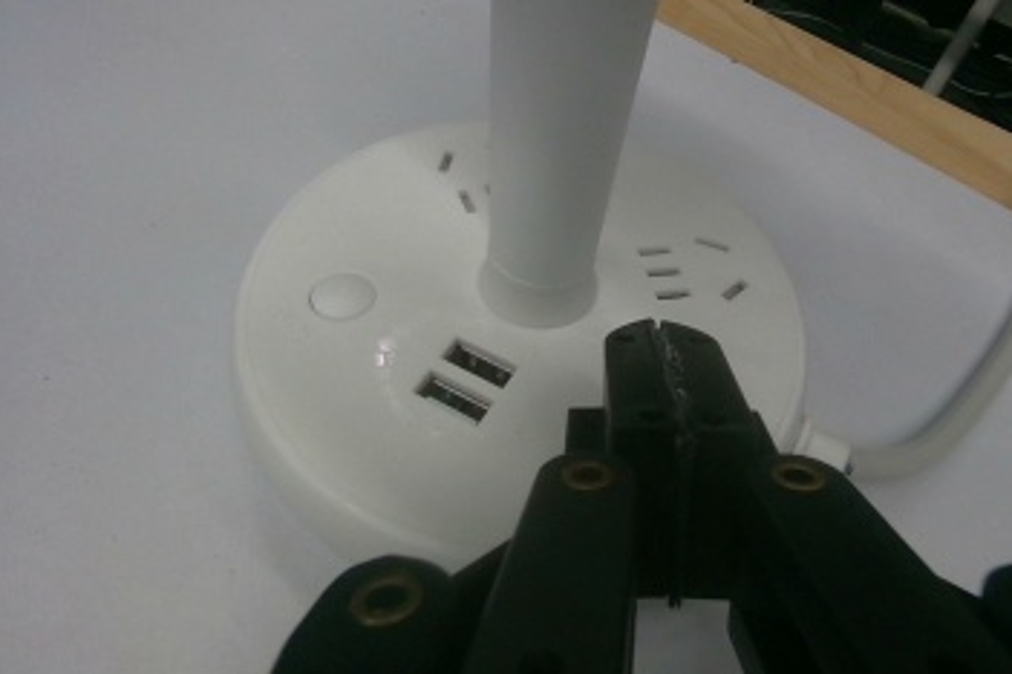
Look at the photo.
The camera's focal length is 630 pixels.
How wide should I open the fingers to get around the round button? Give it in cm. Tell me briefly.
I'd say 1.2 cm.
